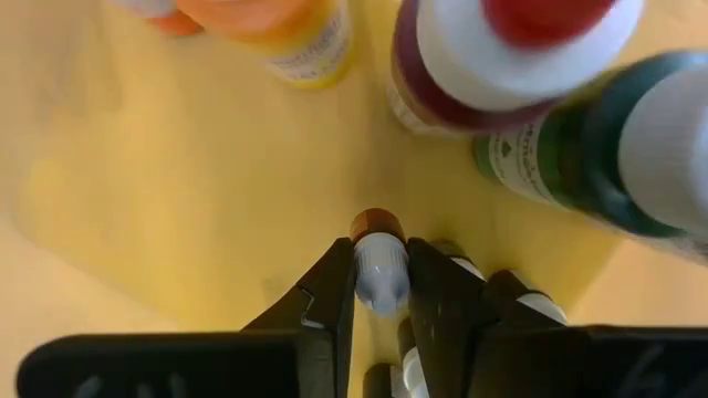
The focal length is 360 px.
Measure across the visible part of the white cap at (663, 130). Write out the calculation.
Actual size ≈ 2.2 cm
Edges: (663, 80), (663, 222)
Size in pixels = 222 - 80 = 142 px
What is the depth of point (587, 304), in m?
0.149
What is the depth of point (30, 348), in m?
0.169
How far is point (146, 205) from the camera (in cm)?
15.5
